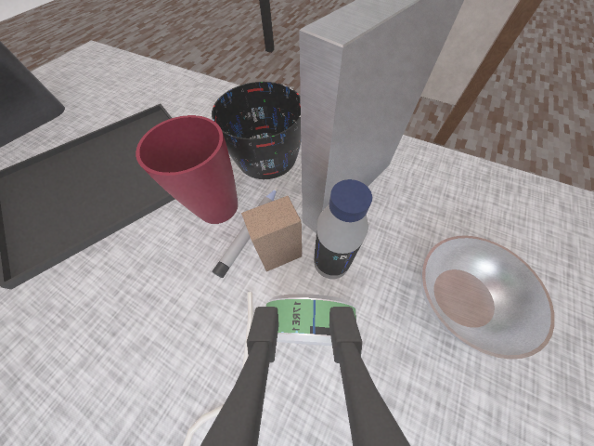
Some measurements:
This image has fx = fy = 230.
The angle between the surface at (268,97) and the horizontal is 87°.
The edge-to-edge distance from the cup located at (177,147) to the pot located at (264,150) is 1.6cm.
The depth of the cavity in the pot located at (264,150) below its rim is 8.0cm.
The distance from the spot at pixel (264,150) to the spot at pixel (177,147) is 10.2cm.
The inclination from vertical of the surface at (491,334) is 49°.
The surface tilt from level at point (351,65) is 90°.
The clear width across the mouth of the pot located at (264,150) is 11.8cm.
